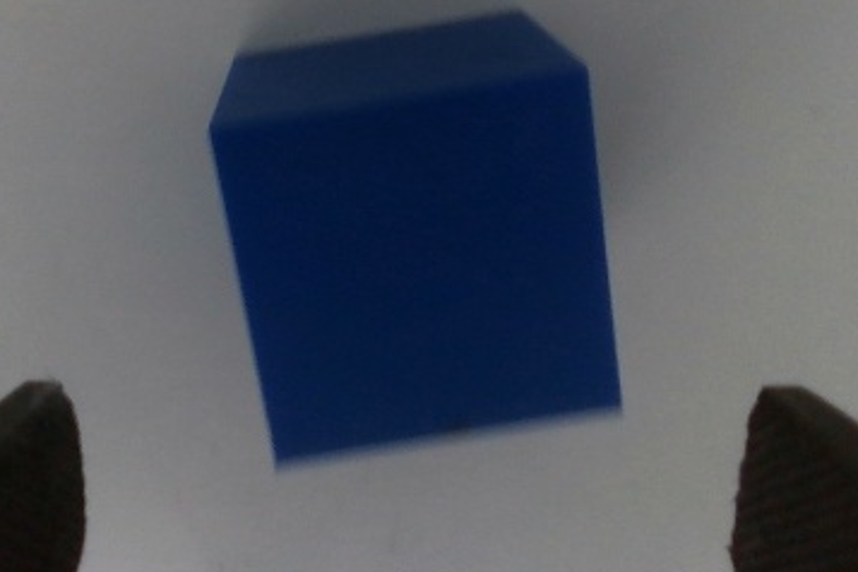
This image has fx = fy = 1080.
What lateral and vertical jog brings the TCP onto the line toward the blue cube at (x=407, y=140)? Write numbers in words.

right: zero centimetres and up: three centimetres

What's the z-distance of the blue cube at (x=407, y=140) from the camera? Write numbers in words.

thirteen centimetres

